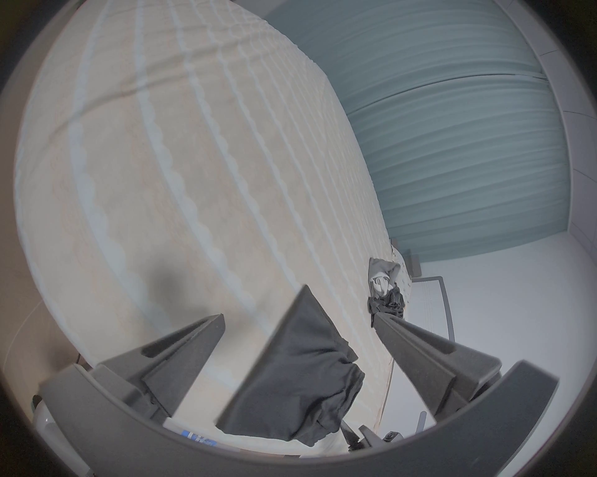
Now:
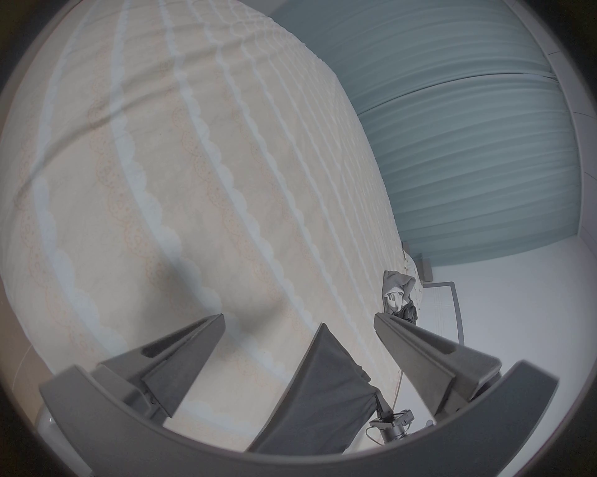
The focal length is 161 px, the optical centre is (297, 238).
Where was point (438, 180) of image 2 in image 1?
[425, 177]
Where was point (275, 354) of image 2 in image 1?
[257, 301]
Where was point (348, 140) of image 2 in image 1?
[335, 134]
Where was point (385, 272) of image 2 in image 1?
[371, 259]
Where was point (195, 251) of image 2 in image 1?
[193, 193]
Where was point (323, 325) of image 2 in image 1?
[305, 287]
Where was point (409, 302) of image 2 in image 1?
[394, 287]
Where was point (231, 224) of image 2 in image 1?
[224, 179]
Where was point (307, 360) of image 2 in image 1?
[289, 316]
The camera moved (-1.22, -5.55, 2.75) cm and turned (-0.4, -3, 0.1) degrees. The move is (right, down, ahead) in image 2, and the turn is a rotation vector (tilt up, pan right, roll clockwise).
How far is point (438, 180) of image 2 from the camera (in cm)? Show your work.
Match in image 1: (425, 177)
Lens distortion: too large to triangulate
Depth by eye ≈ 106.8 cm
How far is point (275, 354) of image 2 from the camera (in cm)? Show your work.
Match in image 1: (257, 301)
Lens distortion: too large to triangulate
Depth by eye ≈ 15.3 cm
